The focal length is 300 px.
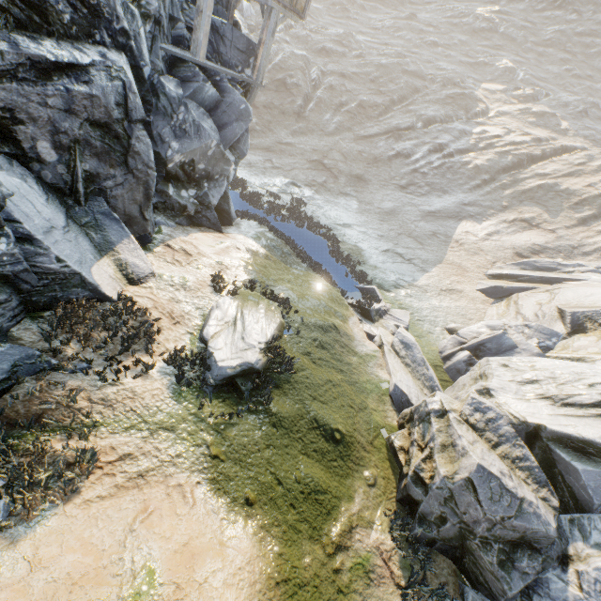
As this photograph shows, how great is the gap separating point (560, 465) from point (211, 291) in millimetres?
10343

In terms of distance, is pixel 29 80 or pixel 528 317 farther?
pixel 528 317

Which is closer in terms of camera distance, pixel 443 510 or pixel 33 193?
pixel 33 193

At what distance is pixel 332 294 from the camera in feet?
44.3

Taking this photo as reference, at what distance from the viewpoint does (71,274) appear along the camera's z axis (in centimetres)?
605

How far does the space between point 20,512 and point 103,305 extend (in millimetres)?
3874

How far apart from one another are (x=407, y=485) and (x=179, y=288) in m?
7.77

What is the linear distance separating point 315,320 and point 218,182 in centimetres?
795

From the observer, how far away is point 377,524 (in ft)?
21.9

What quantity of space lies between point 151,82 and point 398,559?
13.9m

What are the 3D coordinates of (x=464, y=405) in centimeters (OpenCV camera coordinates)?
(425, 272, 780)

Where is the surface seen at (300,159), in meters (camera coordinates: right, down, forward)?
(0.04, -13.24, 28.16)

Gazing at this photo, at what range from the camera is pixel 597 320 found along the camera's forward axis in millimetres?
13469

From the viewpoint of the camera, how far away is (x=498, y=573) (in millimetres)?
6027

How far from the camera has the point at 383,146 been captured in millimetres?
31922

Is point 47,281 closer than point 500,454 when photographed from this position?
Yes

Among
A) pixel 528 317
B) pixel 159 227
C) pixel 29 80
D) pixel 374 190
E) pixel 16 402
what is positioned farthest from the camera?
pixel 374 190

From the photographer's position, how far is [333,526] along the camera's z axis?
6117mm

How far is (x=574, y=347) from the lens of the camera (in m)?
12.5

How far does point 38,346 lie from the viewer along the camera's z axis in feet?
18.0

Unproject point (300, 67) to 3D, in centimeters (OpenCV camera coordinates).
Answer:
(6, -2774, 3572)

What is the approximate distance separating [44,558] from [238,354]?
460 centimetres

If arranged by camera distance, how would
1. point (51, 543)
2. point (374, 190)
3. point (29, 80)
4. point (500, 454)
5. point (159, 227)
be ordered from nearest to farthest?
1. point (51, 543)
2. point (29, 80)
3. point (500, 454)
4. point (159, 227)
5. point (374, 190)
